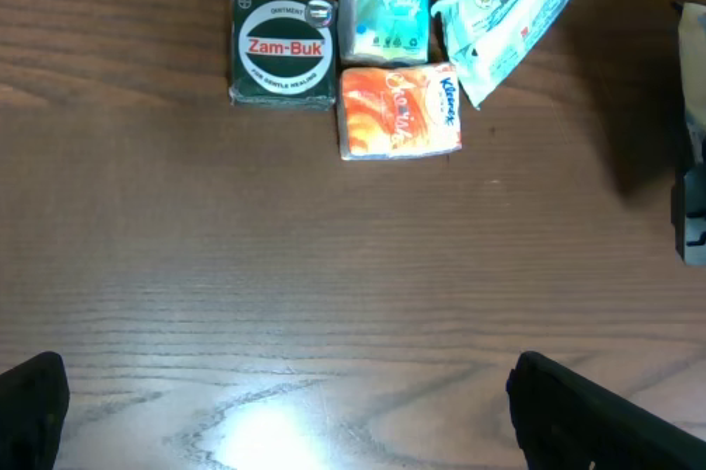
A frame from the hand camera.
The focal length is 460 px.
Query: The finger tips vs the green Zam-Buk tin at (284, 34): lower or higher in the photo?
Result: The finger tips are lower in the photo.
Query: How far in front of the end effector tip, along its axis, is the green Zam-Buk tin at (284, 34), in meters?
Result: 0.219m more.
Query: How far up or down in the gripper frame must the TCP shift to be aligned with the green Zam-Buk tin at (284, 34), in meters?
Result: It's 0.052m up in the gripper's frame.
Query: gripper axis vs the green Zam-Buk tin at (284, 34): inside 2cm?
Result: no
